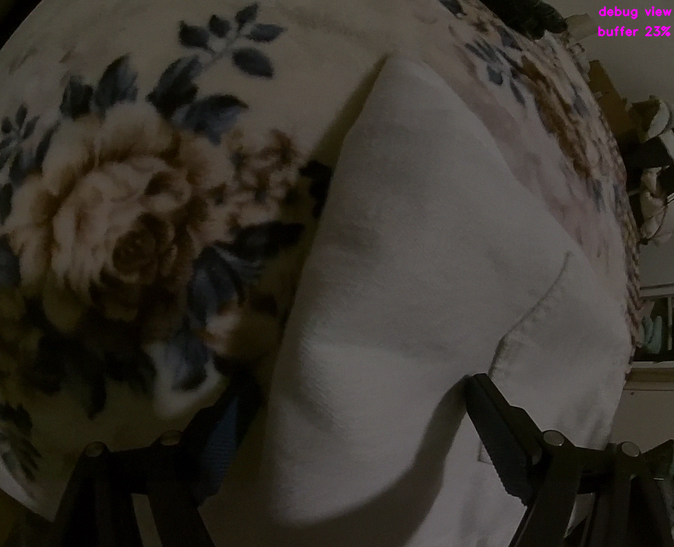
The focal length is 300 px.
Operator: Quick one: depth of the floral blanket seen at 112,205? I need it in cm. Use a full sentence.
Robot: From the viewpoint of this photo, the floral blanket seen at 112,205 is 7.9 cm away.
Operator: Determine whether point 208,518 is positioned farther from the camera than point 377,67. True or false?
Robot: False.
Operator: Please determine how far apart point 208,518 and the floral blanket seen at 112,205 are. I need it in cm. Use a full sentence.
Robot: The Euclidean distance from point 208,518 to the floral blanket seen at 112,205 measures 12.2 cm.
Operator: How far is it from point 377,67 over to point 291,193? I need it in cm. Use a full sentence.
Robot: Taking depth into account, point 377,67 and point 291,193 are 7.3 cm apart.
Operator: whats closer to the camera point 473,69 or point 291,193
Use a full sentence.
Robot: Comparing point 473,69 with point 291,193, the nearer to the camera is point 291,193.
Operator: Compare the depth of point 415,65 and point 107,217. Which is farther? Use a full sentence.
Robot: Seen from the camera, of point 415,65 and point 107,217 the further one is point 415,65.
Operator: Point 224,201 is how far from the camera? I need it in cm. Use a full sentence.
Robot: The z-distance from the camera to point 224,201 is 9.8 cm.
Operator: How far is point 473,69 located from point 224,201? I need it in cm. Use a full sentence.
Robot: Going straight from point 473,69 to point 224,201 covers 16.4 cm.
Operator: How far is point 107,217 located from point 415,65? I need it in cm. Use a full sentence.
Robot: A straight line from point 107,217 to point 415,65 would be 14.0 cm long.
